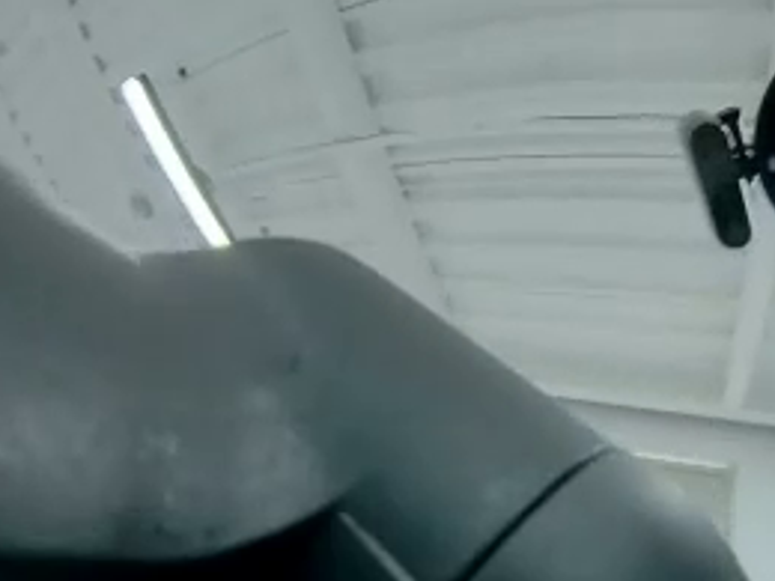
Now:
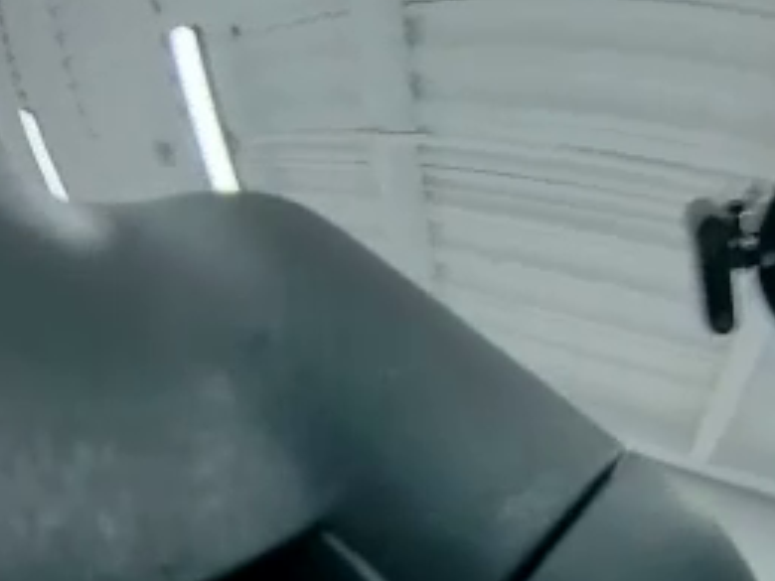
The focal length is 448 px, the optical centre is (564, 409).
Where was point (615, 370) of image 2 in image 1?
[628, 333]
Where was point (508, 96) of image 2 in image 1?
[465, 80]
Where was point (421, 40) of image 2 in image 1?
[365, 42]
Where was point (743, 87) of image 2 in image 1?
[699, 21]
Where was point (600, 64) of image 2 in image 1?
[550, 27]
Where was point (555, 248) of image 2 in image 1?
[544, 222]
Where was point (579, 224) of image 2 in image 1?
[563, 193]
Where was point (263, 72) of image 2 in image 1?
[222, 110]
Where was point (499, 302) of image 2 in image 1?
[499, 287]
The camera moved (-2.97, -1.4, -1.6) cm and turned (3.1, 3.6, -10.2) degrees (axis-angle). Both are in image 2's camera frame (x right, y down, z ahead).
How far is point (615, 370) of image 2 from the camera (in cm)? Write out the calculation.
In image 1: (628, 333)
Lens distortion: small
With the camera's turn undone = (628, 333) rotated by (-3.1, -3.6, 10.2) degrees = (609, 368)
Shift in x = 609 - 615 = -6 px, too small to triangulate
Depth by eye ≈ 236.5 cm
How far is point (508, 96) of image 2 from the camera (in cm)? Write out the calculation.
In image 1: (465, 80)
Lens distortion: too large to triangulate
Depth by eye ≈ 154.6 cm
